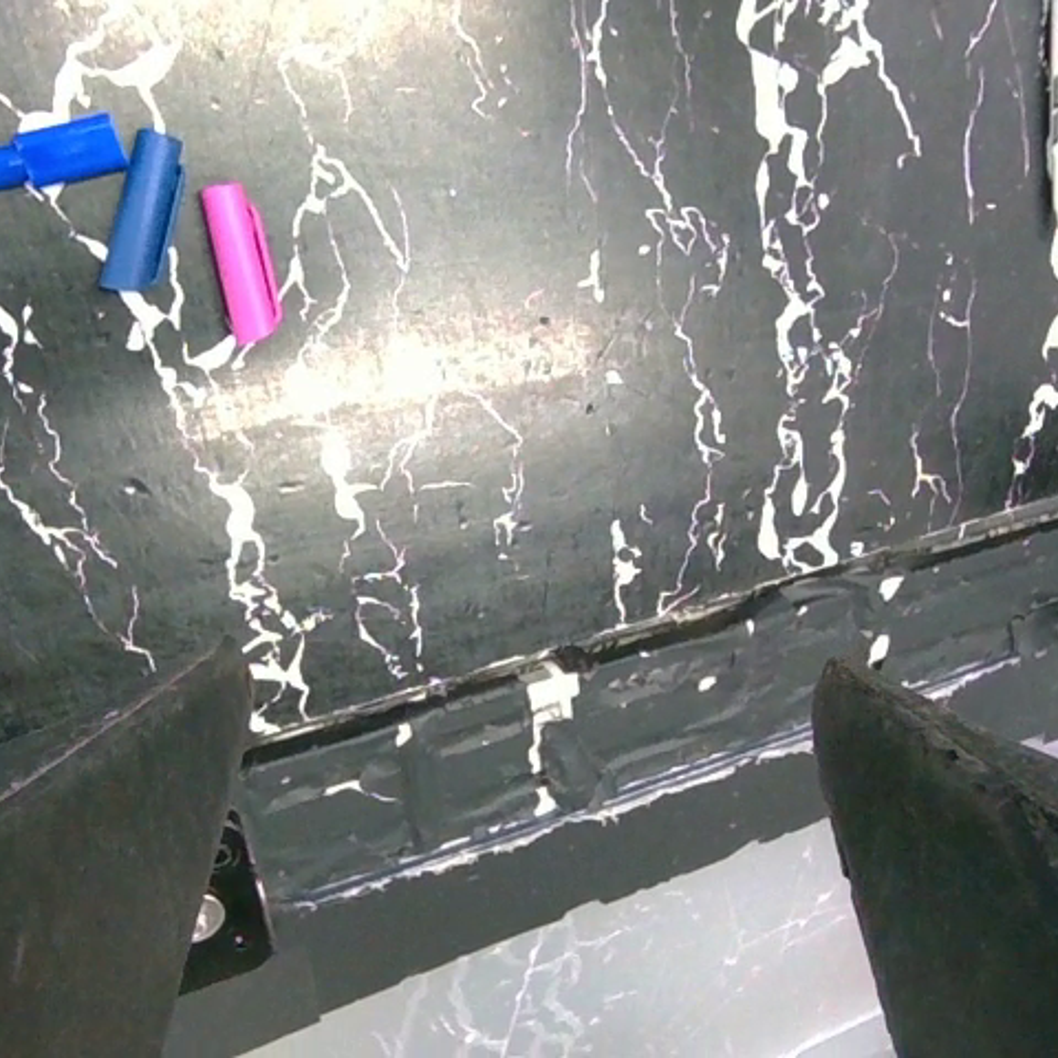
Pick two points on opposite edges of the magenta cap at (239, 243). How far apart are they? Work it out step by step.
Actual size ≈ 4.2 cm
Opposite edges: (225, 183), (262, 340)
Size in the image = √((262 − 225)² + (340 − 183)²) = 161 px
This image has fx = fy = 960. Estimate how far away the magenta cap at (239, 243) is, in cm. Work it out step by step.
Depth = focal length × actual size / size in the image = 960 × 4.2 / 161 = 25.0 cm
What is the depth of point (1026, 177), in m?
0.36
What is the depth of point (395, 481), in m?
0.31
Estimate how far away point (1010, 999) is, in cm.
8.4
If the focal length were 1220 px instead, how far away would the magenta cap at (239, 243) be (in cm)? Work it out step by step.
Depth = focal length × actual size / size in the image = 1220 × 4.2 / 161 = 31.8 cm
